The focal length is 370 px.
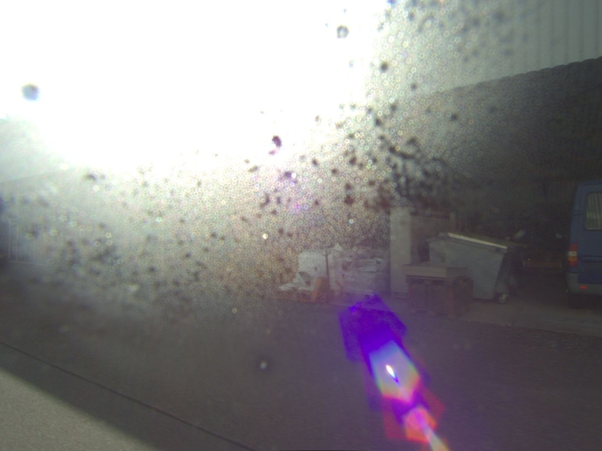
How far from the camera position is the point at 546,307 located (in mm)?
7065

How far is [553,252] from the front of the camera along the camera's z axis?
1262 cm

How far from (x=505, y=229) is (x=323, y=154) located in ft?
29.4

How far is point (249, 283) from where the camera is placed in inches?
364

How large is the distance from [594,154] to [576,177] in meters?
3.19

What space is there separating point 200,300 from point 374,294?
3.78 metres

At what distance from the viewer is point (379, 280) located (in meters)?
8.07

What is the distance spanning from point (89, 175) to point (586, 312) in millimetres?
27161

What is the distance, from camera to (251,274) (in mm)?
9215

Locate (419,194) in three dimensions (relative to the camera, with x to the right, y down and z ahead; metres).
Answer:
(6.85, -1.72, 21.05)

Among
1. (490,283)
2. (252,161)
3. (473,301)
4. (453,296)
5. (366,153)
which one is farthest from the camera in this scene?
(252,161)

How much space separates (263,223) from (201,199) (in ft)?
75.8

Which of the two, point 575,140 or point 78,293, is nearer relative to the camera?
point 78,293

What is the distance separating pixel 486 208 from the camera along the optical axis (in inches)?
747

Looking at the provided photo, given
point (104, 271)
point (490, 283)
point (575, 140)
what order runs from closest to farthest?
point (490, 283) < point (104, 271) < point (575, 140)

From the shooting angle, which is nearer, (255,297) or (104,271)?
(255,297)

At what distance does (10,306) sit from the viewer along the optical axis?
7.61 meters

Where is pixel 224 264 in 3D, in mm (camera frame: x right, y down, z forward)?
(-2473, 1220, 12170)

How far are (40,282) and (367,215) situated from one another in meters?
10.2

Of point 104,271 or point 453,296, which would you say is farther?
point 104,271

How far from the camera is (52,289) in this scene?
10044 mm

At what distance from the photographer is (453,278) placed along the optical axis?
246 inches

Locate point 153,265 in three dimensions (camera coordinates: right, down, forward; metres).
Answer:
(-4.80, 1.26, 12.31)
